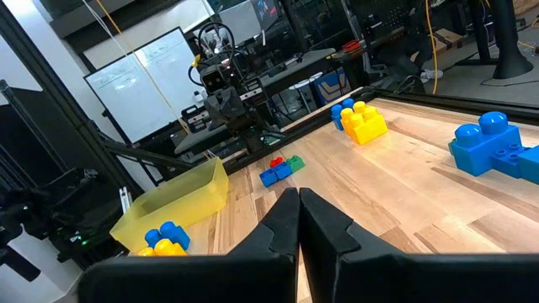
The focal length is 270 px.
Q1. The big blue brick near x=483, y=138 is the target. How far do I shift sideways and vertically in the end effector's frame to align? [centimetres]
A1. right: 23.4 centimetres; down: 4.0 centimetres

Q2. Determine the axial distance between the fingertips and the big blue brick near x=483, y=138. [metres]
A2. 0.209 metres

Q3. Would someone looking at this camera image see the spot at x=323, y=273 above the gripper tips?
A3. no

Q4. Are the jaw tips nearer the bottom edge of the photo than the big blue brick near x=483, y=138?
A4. yes

